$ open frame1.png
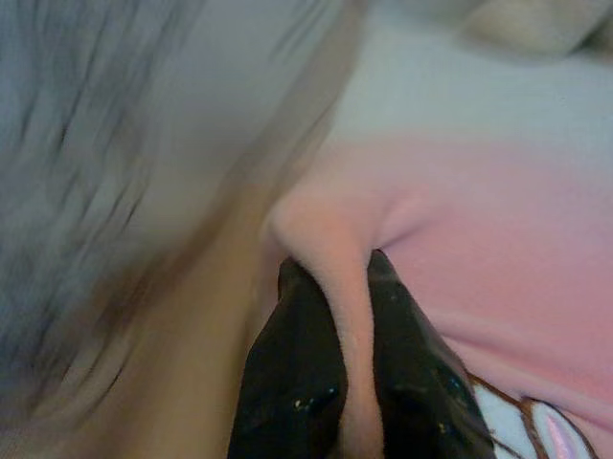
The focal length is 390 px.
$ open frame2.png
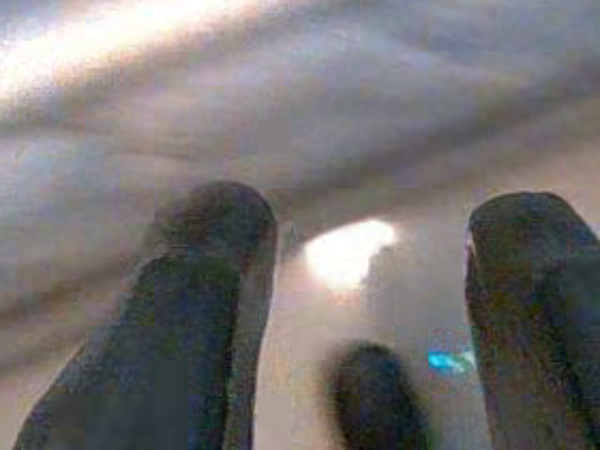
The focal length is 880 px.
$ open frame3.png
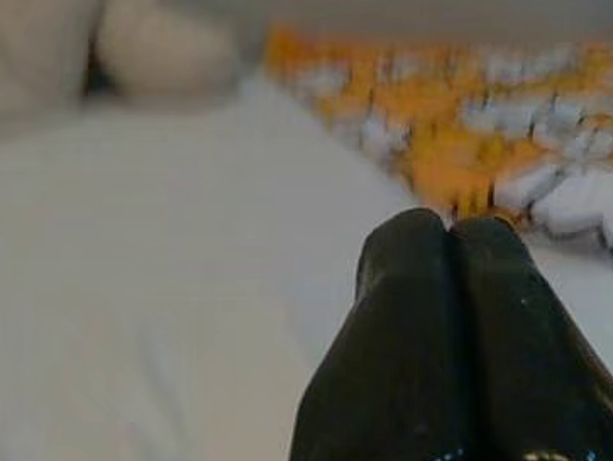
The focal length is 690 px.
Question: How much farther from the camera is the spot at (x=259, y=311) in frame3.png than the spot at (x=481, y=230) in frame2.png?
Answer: 402 mm.

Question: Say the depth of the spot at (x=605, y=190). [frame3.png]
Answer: 533 mm.

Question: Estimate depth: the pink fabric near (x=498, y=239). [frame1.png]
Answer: 117 mm.

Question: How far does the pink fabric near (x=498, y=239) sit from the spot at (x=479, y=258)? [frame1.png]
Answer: 12 mm.

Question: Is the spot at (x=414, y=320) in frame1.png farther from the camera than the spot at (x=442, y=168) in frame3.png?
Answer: No.

